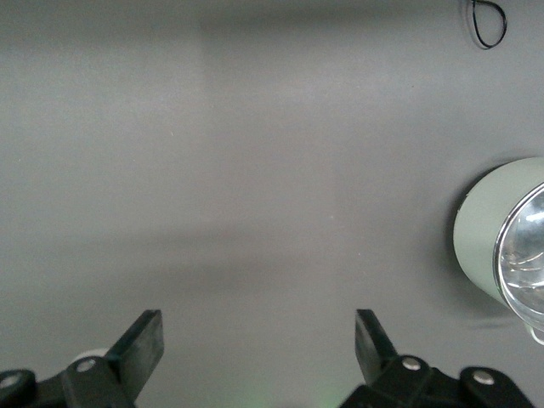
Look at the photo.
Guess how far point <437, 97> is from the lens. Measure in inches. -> 20.9in
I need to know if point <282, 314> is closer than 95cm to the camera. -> yes
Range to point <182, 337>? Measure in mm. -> 636mm
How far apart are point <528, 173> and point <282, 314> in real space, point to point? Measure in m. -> 0.460m
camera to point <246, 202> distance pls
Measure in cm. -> 57.4cm
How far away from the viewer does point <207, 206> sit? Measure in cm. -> 57.6cm
